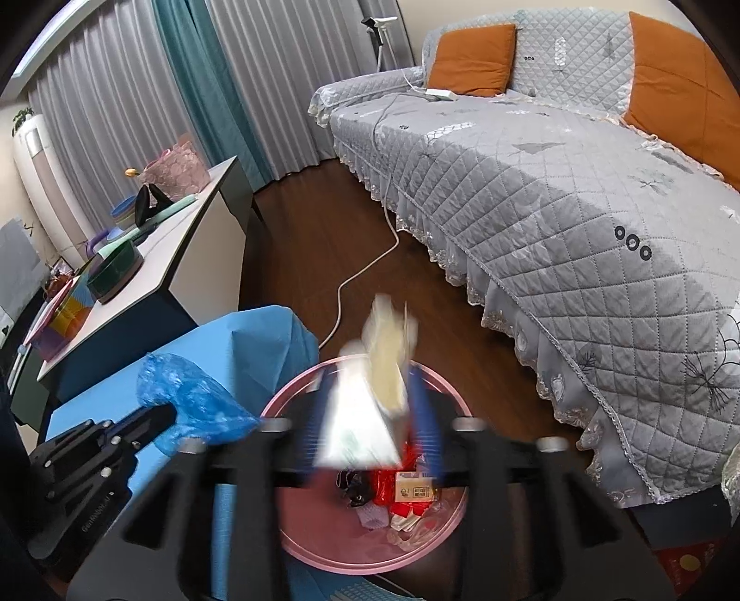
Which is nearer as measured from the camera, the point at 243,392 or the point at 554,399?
the point at 243,392

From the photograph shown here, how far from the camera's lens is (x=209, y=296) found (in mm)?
508

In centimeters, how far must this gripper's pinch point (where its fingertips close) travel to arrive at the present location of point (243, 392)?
27.1

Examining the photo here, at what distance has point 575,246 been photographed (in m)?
0.260

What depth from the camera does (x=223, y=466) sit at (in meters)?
0.061

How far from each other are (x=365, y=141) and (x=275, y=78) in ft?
4.449

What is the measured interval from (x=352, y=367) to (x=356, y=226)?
42.50 inches

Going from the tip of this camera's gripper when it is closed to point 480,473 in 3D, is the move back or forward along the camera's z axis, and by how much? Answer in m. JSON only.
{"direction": "back", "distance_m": 0.071}

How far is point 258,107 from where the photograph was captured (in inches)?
61.85

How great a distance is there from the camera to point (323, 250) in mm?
1074

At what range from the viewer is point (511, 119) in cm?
48.7

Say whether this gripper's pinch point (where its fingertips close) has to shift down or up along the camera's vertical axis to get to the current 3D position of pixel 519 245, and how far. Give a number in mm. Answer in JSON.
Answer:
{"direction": "up", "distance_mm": 122}

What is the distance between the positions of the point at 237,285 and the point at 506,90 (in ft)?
3.974

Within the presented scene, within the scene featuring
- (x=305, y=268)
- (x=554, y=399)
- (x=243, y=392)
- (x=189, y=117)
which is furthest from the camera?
(x=189, y=117)

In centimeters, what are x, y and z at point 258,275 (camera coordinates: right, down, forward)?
(-44.5, -11.1, 107.4)

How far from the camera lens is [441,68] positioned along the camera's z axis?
969 millimetres

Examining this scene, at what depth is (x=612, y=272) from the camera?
216 mm

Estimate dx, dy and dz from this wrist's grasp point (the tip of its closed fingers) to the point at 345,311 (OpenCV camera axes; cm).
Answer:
(-7.0, -1.4, 67.8)

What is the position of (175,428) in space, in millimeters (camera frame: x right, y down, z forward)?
(-121, 78, 134)

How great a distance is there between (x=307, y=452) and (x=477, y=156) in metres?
0.456

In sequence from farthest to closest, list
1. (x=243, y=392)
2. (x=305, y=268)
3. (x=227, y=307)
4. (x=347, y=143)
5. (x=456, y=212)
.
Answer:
(x=347, y=143) → (x=305, y=268) → (x=227, y=307) → (x=456, y=212) → (x=243, y=392)

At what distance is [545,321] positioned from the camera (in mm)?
370

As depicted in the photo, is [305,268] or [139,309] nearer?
[139,309]

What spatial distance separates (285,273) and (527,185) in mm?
893

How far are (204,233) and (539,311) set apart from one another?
2.291ft

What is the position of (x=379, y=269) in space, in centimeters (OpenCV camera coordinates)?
(2.9, -10.9, 90.6)
